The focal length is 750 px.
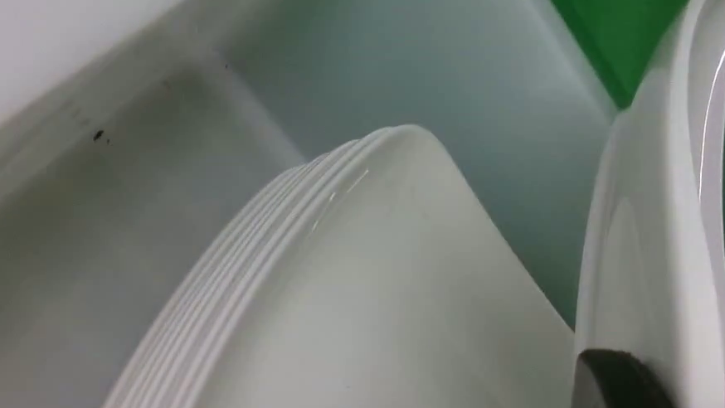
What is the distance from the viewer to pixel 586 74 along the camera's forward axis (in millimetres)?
326

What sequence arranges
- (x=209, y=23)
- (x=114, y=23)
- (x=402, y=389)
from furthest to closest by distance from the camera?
(x=209, y=23), (x=402, y=389), (x=114, y=23)

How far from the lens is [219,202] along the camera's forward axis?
0.327 meters

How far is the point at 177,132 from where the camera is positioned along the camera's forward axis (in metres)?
0.324

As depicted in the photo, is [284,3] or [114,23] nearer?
[114,23]

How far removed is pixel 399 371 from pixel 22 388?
0.408 feet

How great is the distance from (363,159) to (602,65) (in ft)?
0.512

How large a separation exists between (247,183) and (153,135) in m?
0.050

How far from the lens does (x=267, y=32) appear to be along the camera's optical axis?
0.354 metres

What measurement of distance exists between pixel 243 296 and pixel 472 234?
12.4 centimetres

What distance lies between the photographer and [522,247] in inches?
14.85

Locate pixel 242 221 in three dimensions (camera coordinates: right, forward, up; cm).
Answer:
(-4.2, 26.4, -0.6)

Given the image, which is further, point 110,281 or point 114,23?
point 110,281

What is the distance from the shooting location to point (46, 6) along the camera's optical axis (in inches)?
5.62

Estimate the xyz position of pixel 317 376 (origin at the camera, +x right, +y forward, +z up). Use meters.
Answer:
(-0.014, 0.238, -0.055)

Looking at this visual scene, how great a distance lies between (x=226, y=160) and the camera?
1.111ft

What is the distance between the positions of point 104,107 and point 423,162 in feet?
0.412

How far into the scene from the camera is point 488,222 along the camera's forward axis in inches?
12.67

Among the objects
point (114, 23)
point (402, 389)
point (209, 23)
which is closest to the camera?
point (114, 23)

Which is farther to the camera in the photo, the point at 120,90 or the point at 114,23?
the point at 120,90

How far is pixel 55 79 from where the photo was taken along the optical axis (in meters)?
0.140

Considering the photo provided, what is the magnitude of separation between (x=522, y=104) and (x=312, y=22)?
4.09 inches

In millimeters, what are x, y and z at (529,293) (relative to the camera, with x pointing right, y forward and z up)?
(75, 333, -40)
